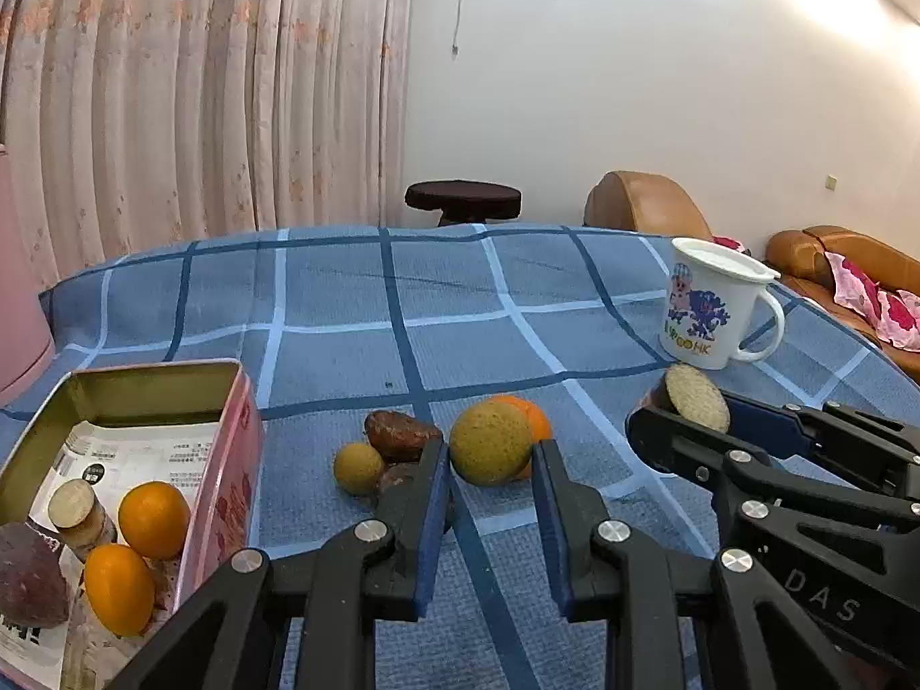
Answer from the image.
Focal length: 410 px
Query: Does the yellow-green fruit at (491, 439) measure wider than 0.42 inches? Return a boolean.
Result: true
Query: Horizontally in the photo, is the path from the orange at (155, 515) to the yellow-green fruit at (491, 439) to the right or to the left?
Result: right
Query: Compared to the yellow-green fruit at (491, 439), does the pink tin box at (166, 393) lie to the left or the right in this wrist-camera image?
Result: left
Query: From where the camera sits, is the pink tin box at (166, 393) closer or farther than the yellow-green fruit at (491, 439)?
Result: farther
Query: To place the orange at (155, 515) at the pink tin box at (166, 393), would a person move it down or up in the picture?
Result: up
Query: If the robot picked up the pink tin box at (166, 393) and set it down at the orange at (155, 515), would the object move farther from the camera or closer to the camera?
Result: closer
